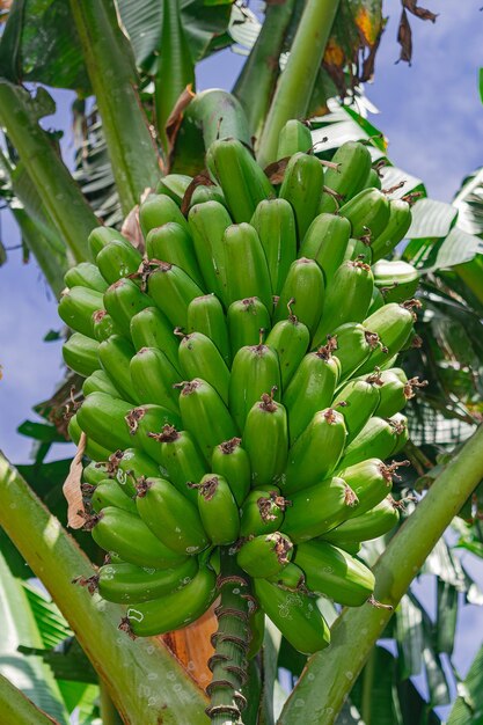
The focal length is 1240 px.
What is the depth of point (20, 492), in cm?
173.1
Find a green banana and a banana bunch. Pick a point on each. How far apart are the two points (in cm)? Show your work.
Green banana: at (143, 581), depth ≈ 142.9 cm
Banana bunch: at (244, 386), depth ≈ 144.0 cm
Offset in the image plane ≈ 25.4 cm
Depth offset = 144.0 − 142.9 = 1.1 cm
Distance = √(offset in the image plane² + depth offset²) = √(25.4² + 1.1²) = 25.4 cm
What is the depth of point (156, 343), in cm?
152.2
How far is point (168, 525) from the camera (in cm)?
136.7
